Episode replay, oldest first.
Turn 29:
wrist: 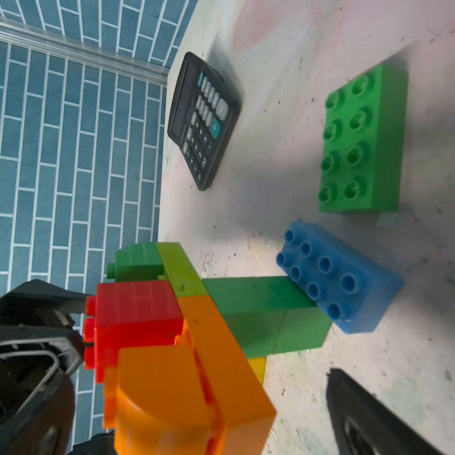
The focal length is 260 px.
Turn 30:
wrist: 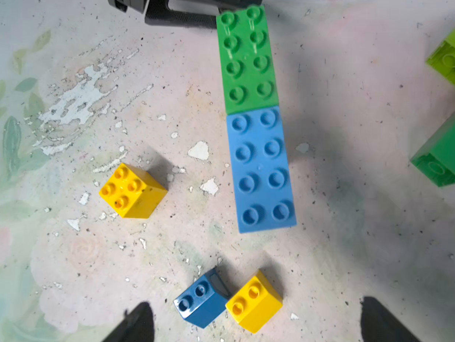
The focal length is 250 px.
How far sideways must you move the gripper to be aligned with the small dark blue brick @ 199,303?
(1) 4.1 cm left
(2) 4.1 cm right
1
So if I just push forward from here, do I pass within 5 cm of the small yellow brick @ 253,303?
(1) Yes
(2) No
2
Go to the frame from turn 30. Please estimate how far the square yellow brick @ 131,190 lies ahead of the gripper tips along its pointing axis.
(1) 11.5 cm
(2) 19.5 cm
1
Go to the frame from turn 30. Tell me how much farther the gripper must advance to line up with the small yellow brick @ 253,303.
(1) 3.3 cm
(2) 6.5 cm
2
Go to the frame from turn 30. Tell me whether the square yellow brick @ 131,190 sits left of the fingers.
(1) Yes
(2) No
1
